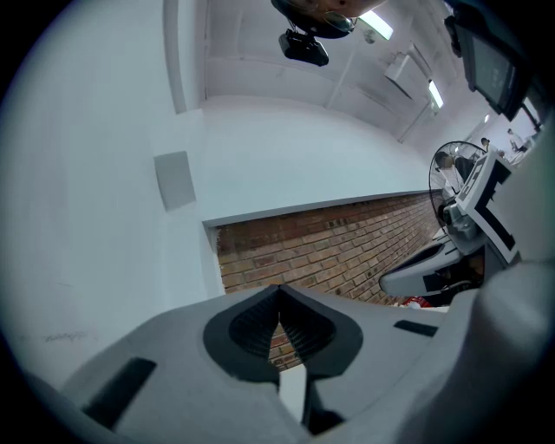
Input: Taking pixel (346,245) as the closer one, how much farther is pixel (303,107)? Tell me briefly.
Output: It's 23.1 in deeper.
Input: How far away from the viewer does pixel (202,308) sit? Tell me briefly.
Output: Depth: 2.6 in.
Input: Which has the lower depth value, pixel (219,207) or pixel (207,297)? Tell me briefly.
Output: Pixel (207,297) is closest.
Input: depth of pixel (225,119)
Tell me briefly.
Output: It's about 36.8 in away.
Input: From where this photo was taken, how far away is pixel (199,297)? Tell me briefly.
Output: 14.9 in.
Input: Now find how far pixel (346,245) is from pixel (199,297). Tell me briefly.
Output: I get 34.1 in.
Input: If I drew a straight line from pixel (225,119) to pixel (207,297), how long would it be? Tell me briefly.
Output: About 51.7 in.
